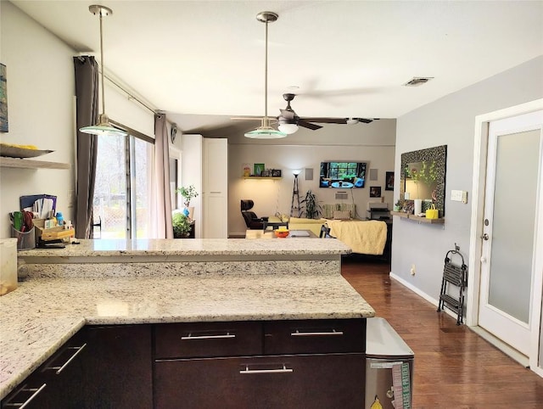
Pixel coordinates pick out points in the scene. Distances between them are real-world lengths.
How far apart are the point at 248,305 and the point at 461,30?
2.09 m

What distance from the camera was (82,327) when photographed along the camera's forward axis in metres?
1.29

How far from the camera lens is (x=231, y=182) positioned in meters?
8.73

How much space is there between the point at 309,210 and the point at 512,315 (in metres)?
6.01

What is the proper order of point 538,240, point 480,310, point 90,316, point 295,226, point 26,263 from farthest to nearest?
point 295,226, point 480,310, point 538,240, point 26,263, point 90,316

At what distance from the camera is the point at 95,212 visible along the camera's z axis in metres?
3.30

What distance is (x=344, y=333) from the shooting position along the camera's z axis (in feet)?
4.61

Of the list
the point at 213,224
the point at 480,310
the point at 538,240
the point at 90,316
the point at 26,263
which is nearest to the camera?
the point at 90,316

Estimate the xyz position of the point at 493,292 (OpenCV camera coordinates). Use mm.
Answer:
(2025, 801, 3092)

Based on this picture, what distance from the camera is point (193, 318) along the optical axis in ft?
4.36

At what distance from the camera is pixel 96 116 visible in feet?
8.47

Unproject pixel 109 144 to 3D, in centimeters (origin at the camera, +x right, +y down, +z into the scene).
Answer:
(-170, -63, 355)

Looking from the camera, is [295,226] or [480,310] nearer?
[480,310]

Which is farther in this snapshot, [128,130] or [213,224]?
[213,224]

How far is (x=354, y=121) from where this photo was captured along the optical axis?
570 cm

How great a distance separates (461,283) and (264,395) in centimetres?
275

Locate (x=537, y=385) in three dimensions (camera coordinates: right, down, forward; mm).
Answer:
(1856, 1264, 2363)

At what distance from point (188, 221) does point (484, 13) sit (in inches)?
198

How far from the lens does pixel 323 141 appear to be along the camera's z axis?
8.65m

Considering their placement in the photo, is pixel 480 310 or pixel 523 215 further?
pixel 480 310

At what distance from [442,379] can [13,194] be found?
3030 millimetres

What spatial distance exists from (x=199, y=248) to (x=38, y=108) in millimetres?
1345

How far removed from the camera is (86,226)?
253 cm
